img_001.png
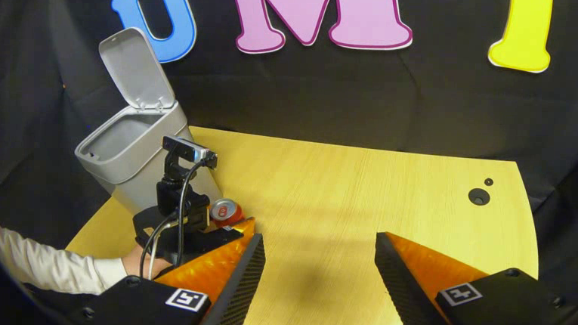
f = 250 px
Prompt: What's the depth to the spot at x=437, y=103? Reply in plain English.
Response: In camera coordinates, the spot at x=437, y=103 has a depth of 43.5 cm.

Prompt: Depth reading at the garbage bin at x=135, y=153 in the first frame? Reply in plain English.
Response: The image puts the garbage bin at x=135, y=153 in the first frame at a depth of 36.0 cm.

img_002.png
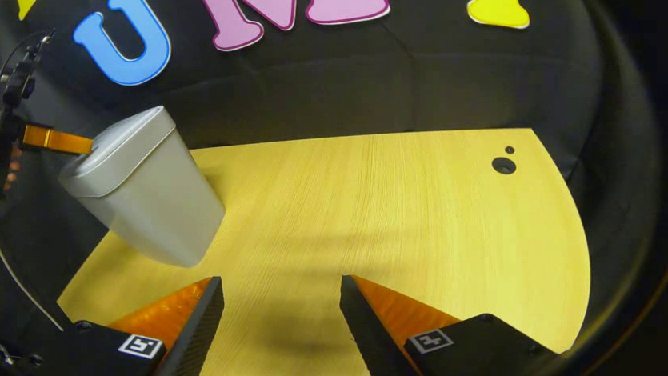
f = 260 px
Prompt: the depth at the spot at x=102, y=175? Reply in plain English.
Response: The spot at x=102, y=175 appears at a camera distance of 25.4 cm.

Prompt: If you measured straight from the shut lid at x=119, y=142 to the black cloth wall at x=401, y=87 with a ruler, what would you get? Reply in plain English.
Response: The distance of the shut lid at x=119, y=142 from the black cloth wall at x=401, y=87 is about 54.7 cm.

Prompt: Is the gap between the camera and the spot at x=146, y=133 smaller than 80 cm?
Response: Yes

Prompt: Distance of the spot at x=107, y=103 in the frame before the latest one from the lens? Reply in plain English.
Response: The spot at x=107, y=103 in the frame before the latest one sits 60.7 cm from the camera.

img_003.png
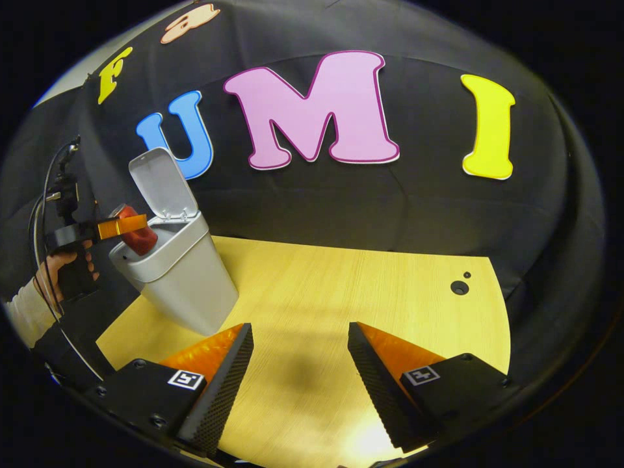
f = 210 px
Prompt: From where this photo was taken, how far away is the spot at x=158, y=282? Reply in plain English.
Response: The spot at x=158, y=282 has a depth from the camera of 31.7 cm.

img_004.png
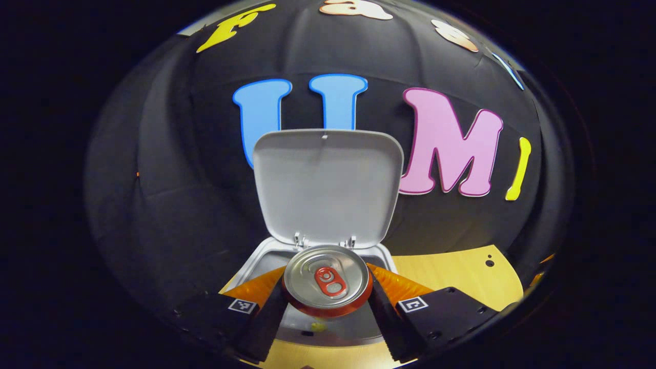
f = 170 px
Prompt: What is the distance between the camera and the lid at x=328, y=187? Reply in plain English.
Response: In camera coordinates, the lid at x=328, y=187 has a depth of 20.9 cm.

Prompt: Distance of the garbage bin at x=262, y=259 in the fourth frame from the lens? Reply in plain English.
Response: Seen from the camera, the garbage bin at x=262, y=259 in the fourth frame lies at a depth of 22.4 cm.

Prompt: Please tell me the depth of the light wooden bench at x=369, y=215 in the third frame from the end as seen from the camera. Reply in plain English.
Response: The image puts the light wooden bench at x=369, y=215 in the third frame from the end at a depth of 46.9 cm.

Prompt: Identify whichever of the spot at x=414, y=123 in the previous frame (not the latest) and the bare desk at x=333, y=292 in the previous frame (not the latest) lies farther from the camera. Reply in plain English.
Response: Comparing the spot at x=414, y=123 in the previous frame (not the latest) with the bare desk at x=333, y=292 in the previous frame (not the latest), the object at greater depth is the bare desk at x=333, y=292 in the previous frame (not the latest).

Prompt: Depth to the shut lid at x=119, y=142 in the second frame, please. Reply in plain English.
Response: The z-distance from the camera to the shut lid at x=119, y=142 in the second frame is 28.1 cm.

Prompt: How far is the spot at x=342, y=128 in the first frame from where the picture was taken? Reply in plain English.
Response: In camera coordinates, the spot at x=342, y=128 in the first frame has a depth of 59.5 cm.

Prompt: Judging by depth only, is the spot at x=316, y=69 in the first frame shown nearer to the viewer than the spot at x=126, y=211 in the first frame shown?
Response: Yes

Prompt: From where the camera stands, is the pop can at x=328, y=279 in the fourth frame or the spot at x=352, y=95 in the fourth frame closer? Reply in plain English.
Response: Out of the pop can at x=328, y=279 in the fourth frame and the spot at x=352, y=95 in the fourth frame, closest to the camera is the pop can at x=328, y=279 in the fourth frame.

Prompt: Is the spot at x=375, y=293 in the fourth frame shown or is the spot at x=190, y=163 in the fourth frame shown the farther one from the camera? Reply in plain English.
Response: Measured from the camera, the farther of the spot at x=375, y=293 in the fourth frame shown and the spot at x=190, y=163 in the fourth frame shown is the spot at x=190, y=163 in the fourth frame shown.

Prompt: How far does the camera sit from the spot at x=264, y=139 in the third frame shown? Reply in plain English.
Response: Seen from the camera, the spot at x=264, y=139 in the third frame shown lies at a depth of 45.6 cm.

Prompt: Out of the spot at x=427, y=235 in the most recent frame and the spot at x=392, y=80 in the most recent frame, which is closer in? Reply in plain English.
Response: In the depth comparison of the spot at x=427, y=235 in the most recent frame and the spot at x=392, y=80 in the most recent frame, the closer one is the spot at x=392, y=80 in the most recent frame.

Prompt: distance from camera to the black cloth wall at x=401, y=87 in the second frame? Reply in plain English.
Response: The black cloth wall at x=401, y=87 in the second frame lies at roughly 50.2 cm from the camera.

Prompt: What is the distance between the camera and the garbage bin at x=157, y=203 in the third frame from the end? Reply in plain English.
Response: Seen from the camera, the garbage bin at x=157, y=203 in the third frame from the end lies at a depth of 35.4 cm.

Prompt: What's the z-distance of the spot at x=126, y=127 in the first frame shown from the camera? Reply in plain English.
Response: In camera coordinates, the spot at x=126, y=127 in the first frame shown has a depth of 49.5 cm.

